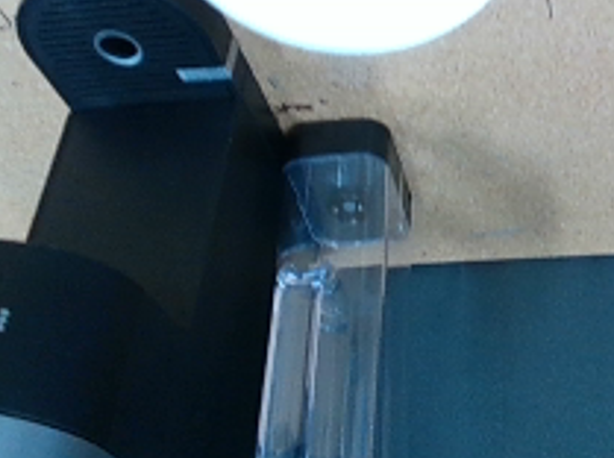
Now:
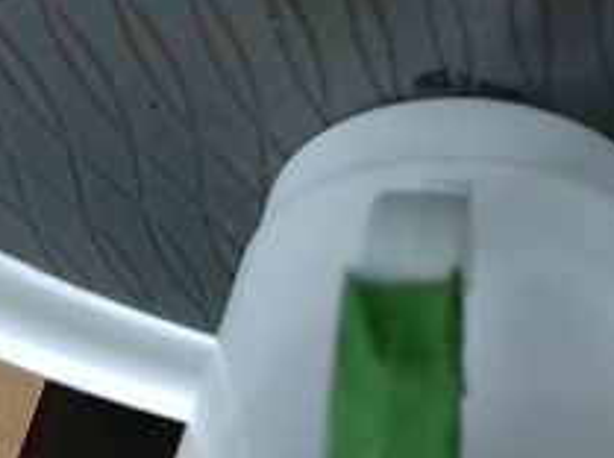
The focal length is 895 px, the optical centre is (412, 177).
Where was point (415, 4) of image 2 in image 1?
out of view
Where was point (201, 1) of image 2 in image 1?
out of view
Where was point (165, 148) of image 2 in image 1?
out of view
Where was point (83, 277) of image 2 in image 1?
out of view
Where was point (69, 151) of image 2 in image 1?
out of view
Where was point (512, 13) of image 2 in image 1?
out of view
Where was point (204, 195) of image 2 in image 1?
out of view
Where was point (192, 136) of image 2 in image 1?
out of view
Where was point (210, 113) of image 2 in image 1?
out of view
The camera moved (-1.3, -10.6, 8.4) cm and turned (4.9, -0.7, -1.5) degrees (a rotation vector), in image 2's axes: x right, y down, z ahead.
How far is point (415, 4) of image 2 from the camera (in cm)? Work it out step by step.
Same point in image 1: out of view, so can't triangulate
Depth by eye ≈ 10.8 cm
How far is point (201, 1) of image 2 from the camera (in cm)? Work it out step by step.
Same point in image 1: out of view, so can't triangulate
Depth by eye ≈ 11.2 cm
